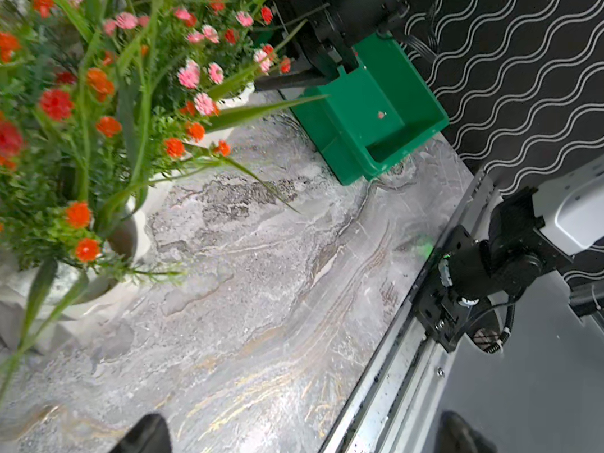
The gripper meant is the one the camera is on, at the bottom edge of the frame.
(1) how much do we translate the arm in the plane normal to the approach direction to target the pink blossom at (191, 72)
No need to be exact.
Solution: left: 60 mm and up: 65 mm
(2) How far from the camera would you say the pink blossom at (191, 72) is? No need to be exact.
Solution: about 200 mm
